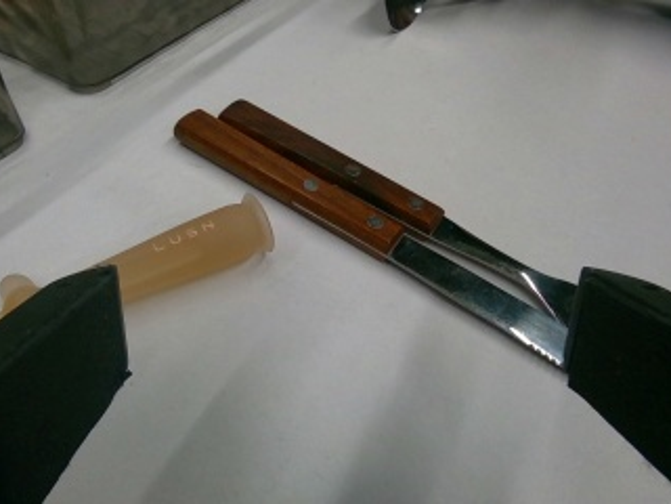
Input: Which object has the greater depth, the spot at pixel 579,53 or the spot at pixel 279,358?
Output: The spot at pixel 579,53
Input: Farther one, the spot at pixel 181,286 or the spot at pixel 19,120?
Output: The spot at pixel 19,120
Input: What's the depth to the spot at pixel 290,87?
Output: 220 mm
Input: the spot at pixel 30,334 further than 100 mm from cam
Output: Nope
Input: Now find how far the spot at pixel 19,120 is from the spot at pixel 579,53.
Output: 305 mm
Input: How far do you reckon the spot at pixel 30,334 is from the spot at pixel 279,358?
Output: 81 mm
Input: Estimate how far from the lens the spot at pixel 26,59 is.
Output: 194 mm
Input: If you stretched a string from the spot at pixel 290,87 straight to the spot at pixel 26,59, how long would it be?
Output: 120 mm
